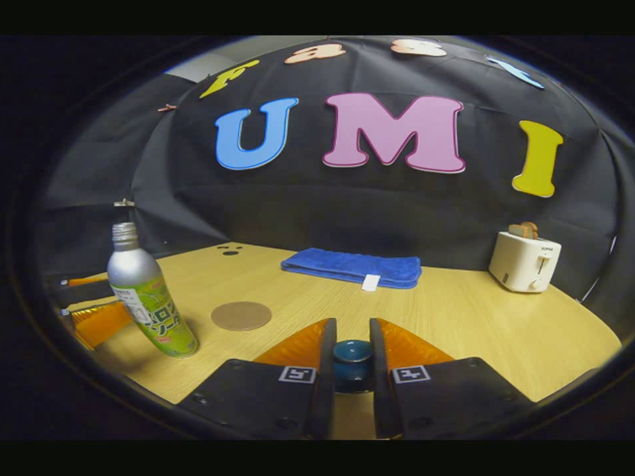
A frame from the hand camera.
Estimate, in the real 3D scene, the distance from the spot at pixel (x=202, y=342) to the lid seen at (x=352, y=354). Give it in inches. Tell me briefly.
About 8.8 in.
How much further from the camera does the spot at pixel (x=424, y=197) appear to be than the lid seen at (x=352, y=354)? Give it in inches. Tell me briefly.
The spot at pixel (x=424, y=197) is 13.6 in farther back.
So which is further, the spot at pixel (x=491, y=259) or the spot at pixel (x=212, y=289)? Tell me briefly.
The spot at pixel (x=491, y=259) is farther.
